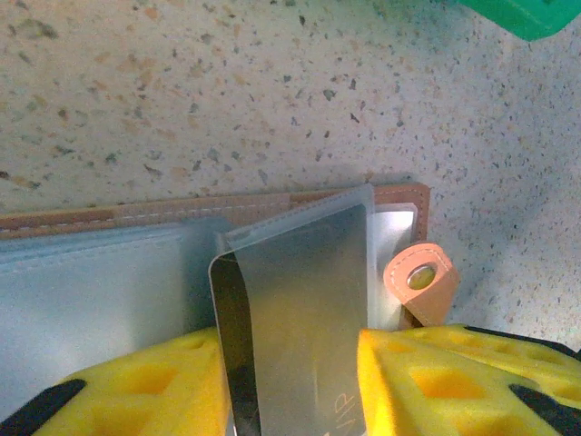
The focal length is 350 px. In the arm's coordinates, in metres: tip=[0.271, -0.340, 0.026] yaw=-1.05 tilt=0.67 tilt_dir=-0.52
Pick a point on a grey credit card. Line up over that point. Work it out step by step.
Grey credit card: pixel (300, 310)
Where the gripper would land: (290, 343)
Offset right in the image: about 0.004 m
Offset up in the image: about 0.008 m
Image right, in the arm's axes = (cos(yaw), sin(yaw)) = (cos(-1.05), sin(-1.05)) = (0.498, -0.867)
Image up, in the arm's axes = (-sin(yaw), cos(yaw)) = (0.867, 0.498)
Move = offset right * image right + offset up * image up = 0.004 * (0.498, -0.867) + 0.008 * (0.867, 0.498) = (0.009, 0.001) m
New position = tip + move = (0.271, -0.340) + (0.009, 0.001) = (0.280, -0.339) m
Length of the move = sqrt(0.009^2 + 0.001^2) = 0.009 m
Already lined up (within 0.02 m)? 0.009 < 0.02, so yes
